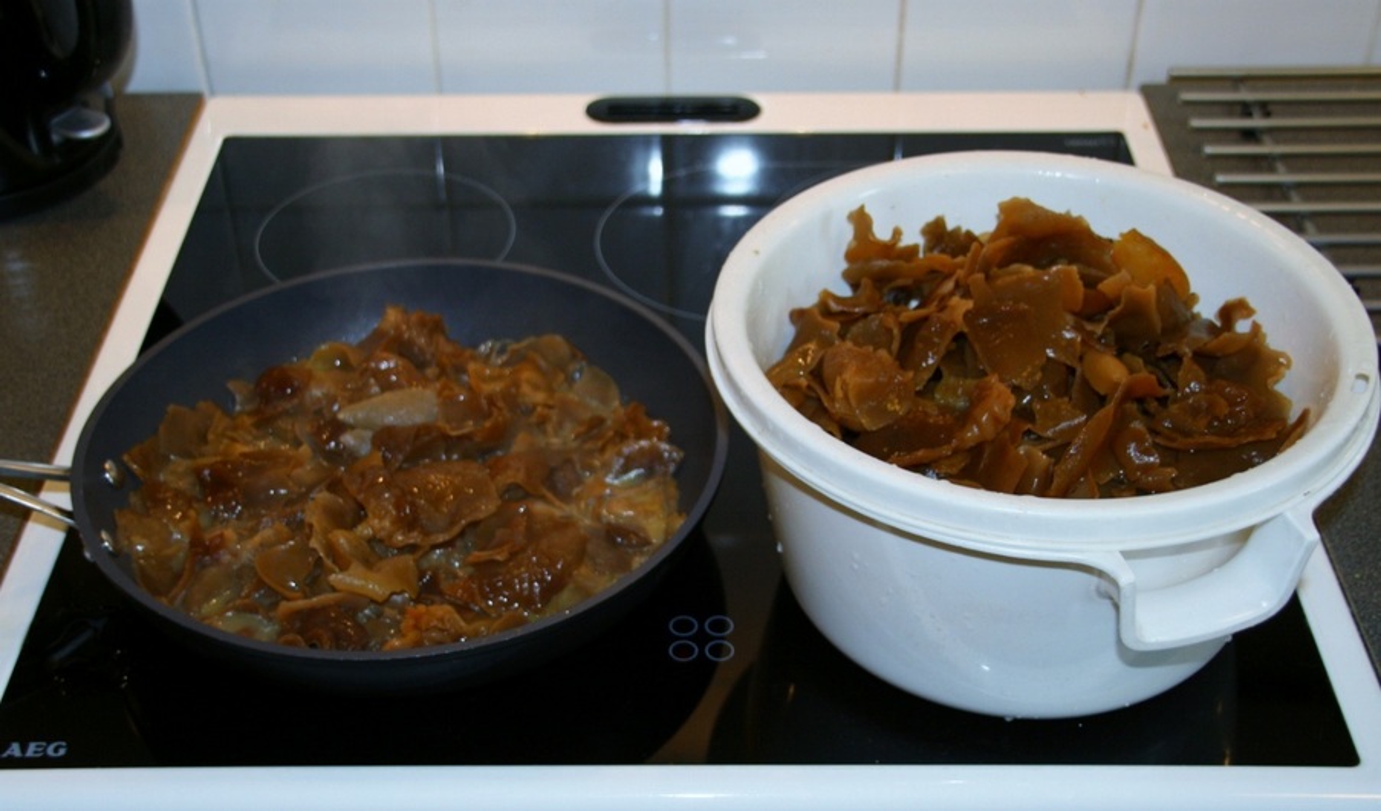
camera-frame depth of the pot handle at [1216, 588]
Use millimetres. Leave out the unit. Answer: 768
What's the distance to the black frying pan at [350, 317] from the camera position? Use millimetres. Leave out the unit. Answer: 1010
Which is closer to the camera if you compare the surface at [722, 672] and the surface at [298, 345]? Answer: surface at [722, 672]
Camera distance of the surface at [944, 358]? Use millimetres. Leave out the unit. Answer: 855
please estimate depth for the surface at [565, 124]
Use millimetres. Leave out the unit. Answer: 1161
